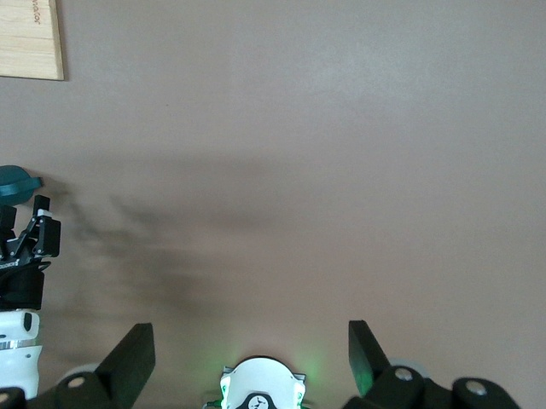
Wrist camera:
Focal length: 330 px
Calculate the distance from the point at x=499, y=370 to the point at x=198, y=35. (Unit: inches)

34.6 in.

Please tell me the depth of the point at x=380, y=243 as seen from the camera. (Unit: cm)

62.5 cm.

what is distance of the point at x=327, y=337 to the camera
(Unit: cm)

68.9 cm.

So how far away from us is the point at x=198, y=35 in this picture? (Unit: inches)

21.5 in.

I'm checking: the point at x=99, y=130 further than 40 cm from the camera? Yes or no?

Yes.

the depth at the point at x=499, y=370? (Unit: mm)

684 mm.

